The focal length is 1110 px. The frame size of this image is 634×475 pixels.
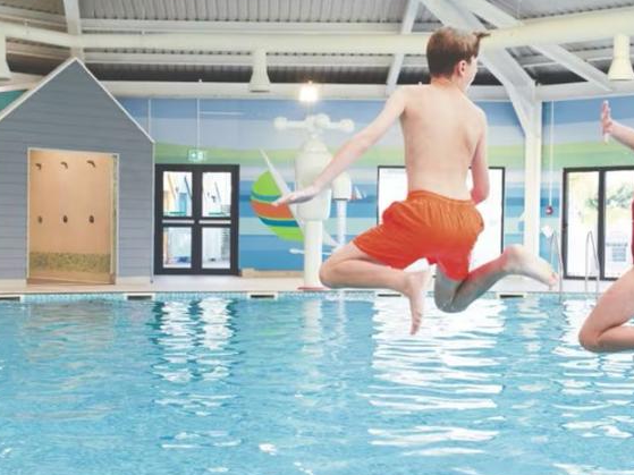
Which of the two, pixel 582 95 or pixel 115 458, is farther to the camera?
pixel 582 95

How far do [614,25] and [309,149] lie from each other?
4.65 meters

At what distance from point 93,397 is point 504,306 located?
29.9 ft

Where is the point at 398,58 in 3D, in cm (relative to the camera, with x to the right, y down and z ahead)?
(155, -339, 2108)

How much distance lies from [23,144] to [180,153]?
453 cm

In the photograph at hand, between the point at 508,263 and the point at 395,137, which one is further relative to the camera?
the point at 395,137

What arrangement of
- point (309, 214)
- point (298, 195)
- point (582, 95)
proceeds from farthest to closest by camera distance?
point (582, 95) > point (309, 214) > point (298, 195)

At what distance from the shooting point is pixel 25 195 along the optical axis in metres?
18.9

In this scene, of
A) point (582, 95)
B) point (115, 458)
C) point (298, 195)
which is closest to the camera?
point (298, 195)

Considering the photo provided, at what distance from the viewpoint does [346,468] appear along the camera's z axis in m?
6.99

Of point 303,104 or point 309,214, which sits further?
point 303,104

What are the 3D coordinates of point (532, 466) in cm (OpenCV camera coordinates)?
(138, 147, 706)

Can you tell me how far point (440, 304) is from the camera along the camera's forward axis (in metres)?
3.43

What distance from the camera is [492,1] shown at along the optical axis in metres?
18.6

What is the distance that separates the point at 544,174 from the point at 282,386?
13910mm

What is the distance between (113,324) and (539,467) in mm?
8510

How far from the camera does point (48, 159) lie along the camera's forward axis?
72.5 ft

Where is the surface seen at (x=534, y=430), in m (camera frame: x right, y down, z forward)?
(1.60, 1.42, 8.11)

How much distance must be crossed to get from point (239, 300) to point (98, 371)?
7.13 meters

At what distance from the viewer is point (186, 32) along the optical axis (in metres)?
18.4

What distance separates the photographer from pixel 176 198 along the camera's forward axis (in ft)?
75.6

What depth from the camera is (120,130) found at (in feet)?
65.1

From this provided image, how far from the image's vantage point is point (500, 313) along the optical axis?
16.2 meters
